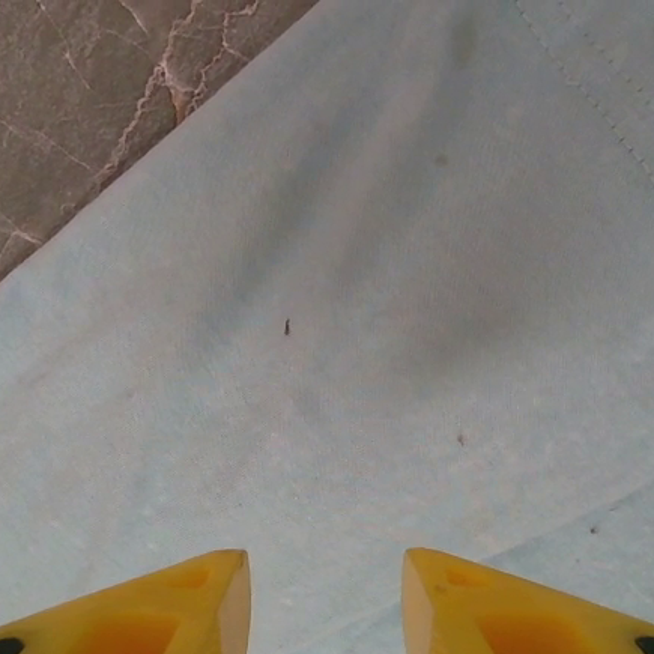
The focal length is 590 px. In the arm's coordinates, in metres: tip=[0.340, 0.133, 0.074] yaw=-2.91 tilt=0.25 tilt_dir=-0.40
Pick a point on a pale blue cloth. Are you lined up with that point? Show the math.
Pale blue cloth: pixel (513, 214)
Where the gripper would land: (371, 427)
Gap right in the image ≈ 0.030 m
Gap up in the image ≈ 0.053 m
Image right, in the arm's axes = (cos(yaw), sin(yaw)) = (cos(-2.91), sin(-2.91)) = (-0.973, -0.230)
Image up, in the arm's axes = (-sin(yaw), cos(yaw)) = (0.230, -0.973)
Move = gap right × image right + gap up × image up = 0.030 × (-0.973, -0.230) + 0.053 × (0.230, -0.973) = (-0.017, -0.058) m
New position = tip + move = (0.340, 0.133) + (-0.017, -0.058) = (0.323, 0.075) m
Distance to move = √((-0.017)² + (-0.058)²) = 0.060 m
Lined up (within 0.02 m)? 0.060 ≥ 0.02, so no
